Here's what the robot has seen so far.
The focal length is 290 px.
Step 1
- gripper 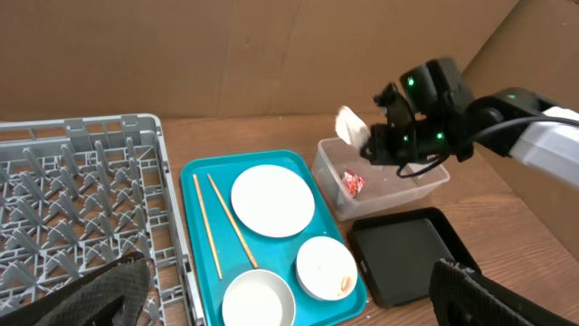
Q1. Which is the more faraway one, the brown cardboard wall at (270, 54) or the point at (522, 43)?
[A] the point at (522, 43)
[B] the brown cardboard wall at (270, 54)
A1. A

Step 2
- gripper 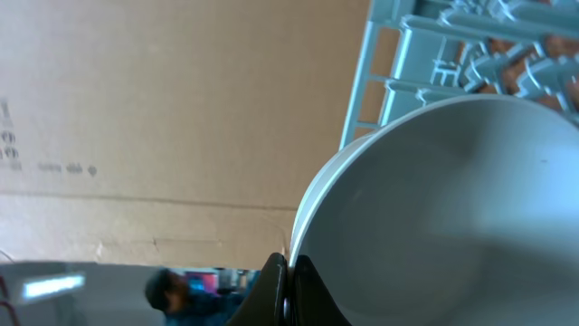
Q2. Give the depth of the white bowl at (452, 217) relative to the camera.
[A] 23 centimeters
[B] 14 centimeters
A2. B

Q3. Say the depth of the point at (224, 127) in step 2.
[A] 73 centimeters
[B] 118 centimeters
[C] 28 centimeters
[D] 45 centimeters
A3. D

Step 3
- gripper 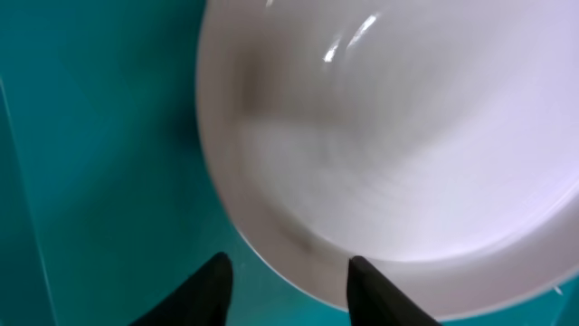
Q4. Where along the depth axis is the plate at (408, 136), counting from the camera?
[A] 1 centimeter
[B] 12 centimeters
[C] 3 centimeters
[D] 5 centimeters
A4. B

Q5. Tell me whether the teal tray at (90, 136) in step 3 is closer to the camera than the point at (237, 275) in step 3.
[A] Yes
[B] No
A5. A

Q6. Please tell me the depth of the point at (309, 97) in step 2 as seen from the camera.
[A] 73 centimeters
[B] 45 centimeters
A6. B

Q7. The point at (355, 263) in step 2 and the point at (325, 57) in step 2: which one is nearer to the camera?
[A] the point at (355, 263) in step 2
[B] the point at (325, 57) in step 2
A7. A

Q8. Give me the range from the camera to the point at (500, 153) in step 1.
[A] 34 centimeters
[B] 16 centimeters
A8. A

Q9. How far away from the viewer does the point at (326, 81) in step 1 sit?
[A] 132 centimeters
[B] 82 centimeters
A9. B

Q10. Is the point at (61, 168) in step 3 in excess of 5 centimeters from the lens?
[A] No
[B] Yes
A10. B

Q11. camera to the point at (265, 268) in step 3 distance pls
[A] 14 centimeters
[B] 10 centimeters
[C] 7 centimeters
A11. A

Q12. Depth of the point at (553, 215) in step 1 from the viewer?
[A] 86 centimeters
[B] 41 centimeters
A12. A

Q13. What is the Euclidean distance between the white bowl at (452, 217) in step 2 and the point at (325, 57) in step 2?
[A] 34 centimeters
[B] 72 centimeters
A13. A

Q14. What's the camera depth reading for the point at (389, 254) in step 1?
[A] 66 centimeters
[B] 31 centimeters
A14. A

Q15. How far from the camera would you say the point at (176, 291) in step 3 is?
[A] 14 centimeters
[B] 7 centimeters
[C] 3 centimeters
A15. B

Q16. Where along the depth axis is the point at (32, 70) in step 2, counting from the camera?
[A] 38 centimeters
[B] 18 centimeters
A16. A

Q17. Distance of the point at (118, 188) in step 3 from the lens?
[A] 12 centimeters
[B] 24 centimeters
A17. A

